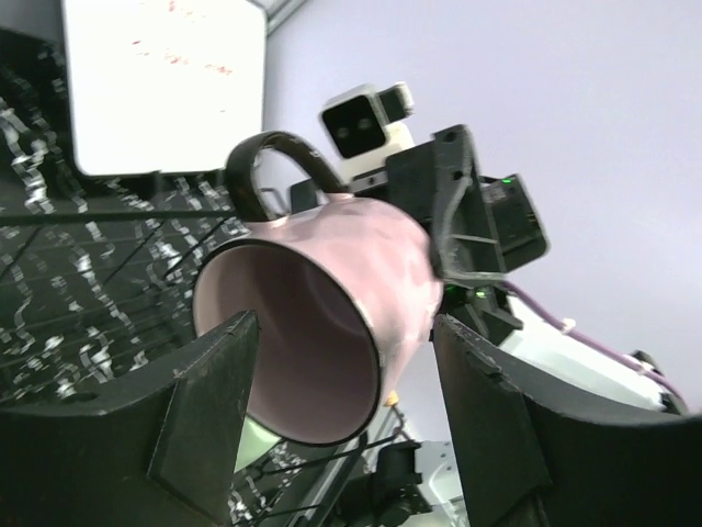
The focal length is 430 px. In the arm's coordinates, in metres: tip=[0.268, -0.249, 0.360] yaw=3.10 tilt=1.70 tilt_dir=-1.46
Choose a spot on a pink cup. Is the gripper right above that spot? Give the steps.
Pink cup: at (323, 253)
Spot straight below the gripper: (347, 323)
Gap right in the image ~ -0.020 m
Gap up in the image ~ 0.017 m
Image right, in the arm's axes = (cos(yaw), sin(yaw)) = (cos(3.10), sin(3.10)) = (-0.999, 0.042)
Image up, in the arm's axes = (-sin(yaw), cos(yaw)) = (-0.042, -0.999)
Move = gap right * image right + gap up * image up = -0.020 * (-0.999, 0.042) + 0.017 * (-0.042, -0.999) = (0.019, -0.018) m
Goal = tip + move = (0.268, -0.249) + (0.019, -0.018) = (0.287, -0.267) m
Distance to move = sqrt(0.019**2 + (-0.018)**2) = 0.026 m
Lined up (within 0.02 m)? 0.026 >= 0.02, so no
